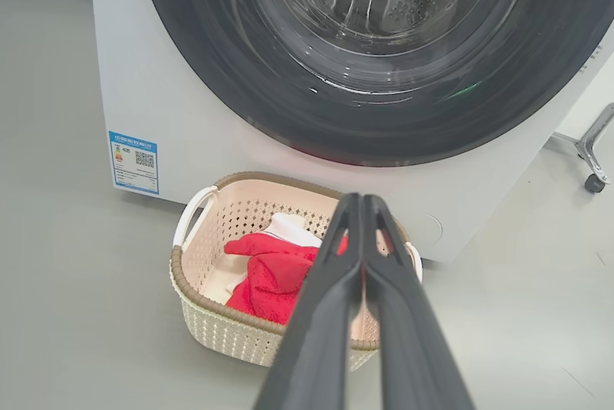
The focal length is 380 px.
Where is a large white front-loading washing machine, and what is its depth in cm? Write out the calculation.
Location: (355, 11)
Edge pixels: (99, 62), (586, 62)
Size in the image = 586 - 99 = 487 px
True size ≈ 54.2 cm
Depth = focal length × true size / size in the image = 380 × 54.2 / 487 = 42.3 cm
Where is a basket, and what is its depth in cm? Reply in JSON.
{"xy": [236, 205], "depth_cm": 53.1}
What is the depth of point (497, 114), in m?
0.431
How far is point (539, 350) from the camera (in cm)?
64.0
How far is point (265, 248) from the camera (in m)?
0.499
